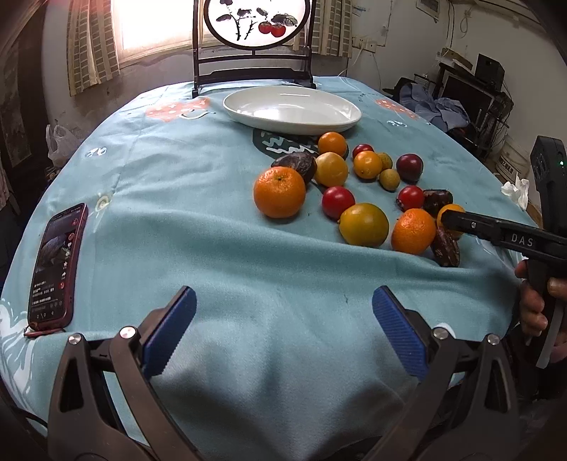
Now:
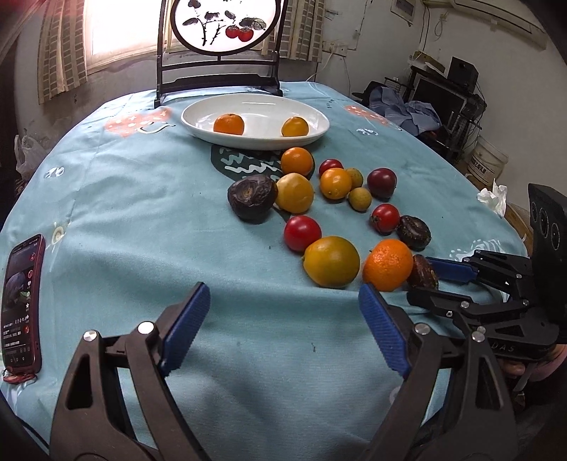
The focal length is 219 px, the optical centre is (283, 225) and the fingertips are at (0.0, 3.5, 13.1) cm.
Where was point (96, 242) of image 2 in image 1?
[144, 206]
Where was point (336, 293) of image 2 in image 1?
[368, 250]
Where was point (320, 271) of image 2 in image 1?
[353, 232]
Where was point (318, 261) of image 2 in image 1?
[352, 222]
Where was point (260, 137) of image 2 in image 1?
[299, 122]
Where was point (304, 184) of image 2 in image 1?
[339, 161]
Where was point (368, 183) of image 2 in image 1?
[397, 167]
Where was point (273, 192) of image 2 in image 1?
[313, 167]
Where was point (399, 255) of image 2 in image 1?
[424, 219]
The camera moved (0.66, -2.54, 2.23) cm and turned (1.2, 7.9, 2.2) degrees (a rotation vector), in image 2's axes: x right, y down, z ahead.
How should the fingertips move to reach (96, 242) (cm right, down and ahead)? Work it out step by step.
Match in image 1: (144, 206)
Lens distortion: too large to triangulate
Depth ≈ 14.8 cm
Right of the camera ≈ -17.6 cm
Down from the camera ≈ 1.6 cm
Offset = (right, down, depth) − fingertips = (-17.6, 1.6, 14.8) − (0.0, 3.5, 13.1) = (-17.6, -1.9, 1.7) cm
Is that point where the fingertips would close? no
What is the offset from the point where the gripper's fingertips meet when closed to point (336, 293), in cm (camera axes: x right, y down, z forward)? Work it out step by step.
Match in image 1: (368, 250)
Lens distortion: small
Without the rotation = (368, 250) rotated by (-1.2, -7.9, -2.2) degrees = (336, 251)
Shift in y = 251 − 293 = -42 px
Pixels from centre = 251 − 225 = 26 px
Depth = (focal length × move down − pixels from centre × move ahead) / shift = (219 × (-2.54) − 26 × 2.23) / (-42) = (-556.26 − 57.98) / (-42) = -614.24 / (-42) = 14.6 cm
Right of the camera ≈ 3.7 cm
Down from the camera ≈ 4.8 cm
Offset = (right, down, depth) − fingertips = (3.7, 4.8, 14.6) − (0.0, 3.5, 13.1) = (3.7, 1.3, 1.5) cm
Is that point where the fingertips would close? maybe
